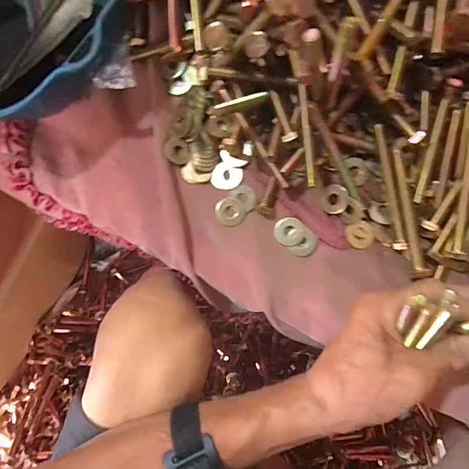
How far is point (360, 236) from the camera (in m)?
0.33
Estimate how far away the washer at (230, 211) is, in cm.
34.1
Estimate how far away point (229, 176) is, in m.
0.34
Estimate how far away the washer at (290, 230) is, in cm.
33.6
